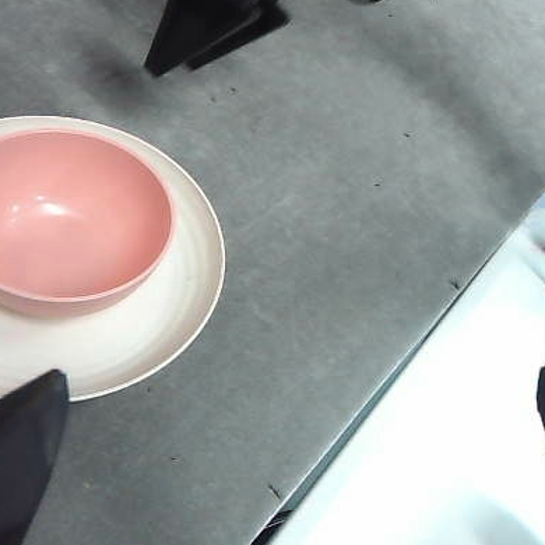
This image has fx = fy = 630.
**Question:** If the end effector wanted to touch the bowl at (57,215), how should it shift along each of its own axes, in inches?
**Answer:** 6.3 in to the left, 2.5 in down, 11.2 in forward

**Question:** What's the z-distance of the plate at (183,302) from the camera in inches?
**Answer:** ~15.8 in

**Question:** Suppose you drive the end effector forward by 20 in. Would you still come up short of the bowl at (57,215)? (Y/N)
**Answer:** N

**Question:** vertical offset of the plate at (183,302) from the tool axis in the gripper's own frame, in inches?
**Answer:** 4.4 in down

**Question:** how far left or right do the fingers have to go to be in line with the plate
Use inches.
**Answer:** 3.1 in to the left

